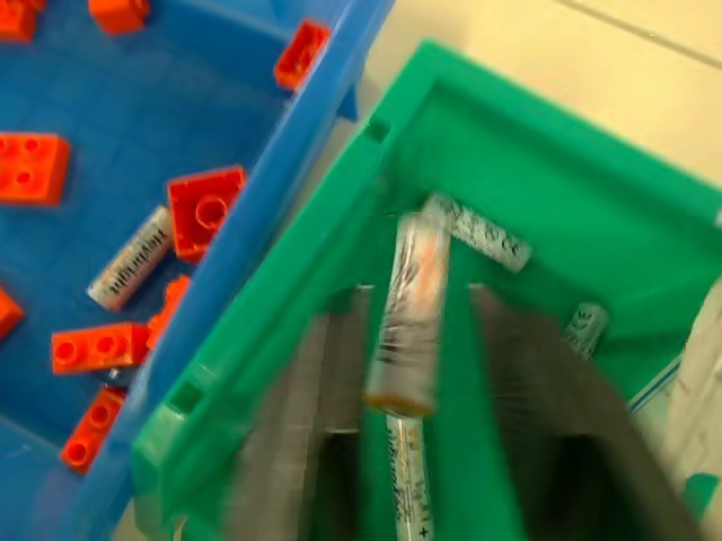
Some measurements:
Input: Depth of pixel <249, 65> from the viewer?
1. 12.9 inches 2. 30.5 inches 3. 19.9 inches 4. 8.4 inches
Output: 4.
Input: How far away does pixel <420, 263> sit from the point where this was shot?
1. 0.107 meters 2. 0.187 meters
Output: 1.
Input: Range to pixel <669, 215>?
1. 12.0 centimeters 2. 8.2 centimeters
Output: 1.
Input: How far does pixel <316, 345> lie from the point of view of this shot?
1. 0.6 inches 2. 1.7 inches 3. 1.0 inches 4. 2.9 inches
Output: 4.
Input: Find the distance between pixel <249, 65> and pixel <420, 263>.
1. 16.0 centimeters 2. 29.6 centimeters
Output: 1.
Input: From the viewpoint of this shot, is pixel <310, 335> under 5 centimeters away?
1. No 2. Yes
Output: 1.
